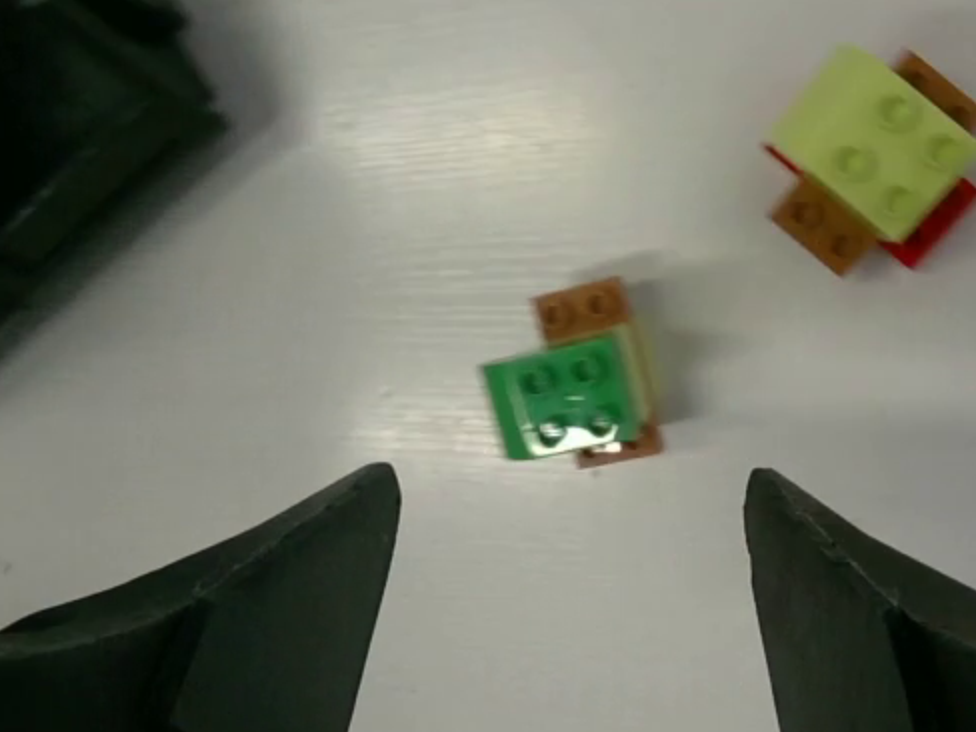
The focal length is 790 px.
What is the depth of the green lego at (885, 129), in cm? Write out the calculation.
Actual size ≈ 3.4 cm
Edges: (833, 192), (917, 92)
Size in pixels = √((917 − 833)² + (192 − 92)²) = 131 px
Depth = focal length × actual size ÷ size in pixels = 790 × 3.4 ÷ 131 = 20.5 cm
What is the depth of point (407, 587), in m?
0.34
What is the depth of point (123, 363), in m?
0.35
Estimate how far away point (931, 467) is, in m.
0.29
